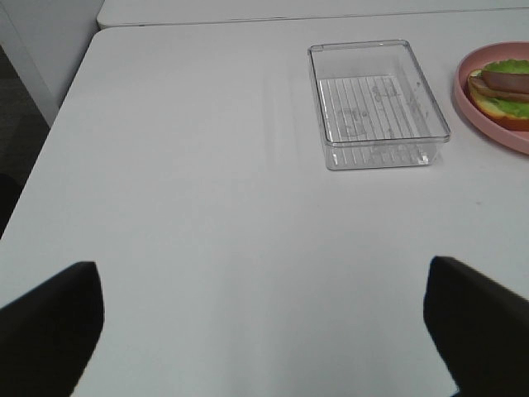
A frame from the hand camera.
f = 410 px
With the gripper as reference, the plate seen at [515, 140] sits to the right.
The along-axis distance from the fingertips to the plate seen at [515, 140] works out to 34.0 centimeters.
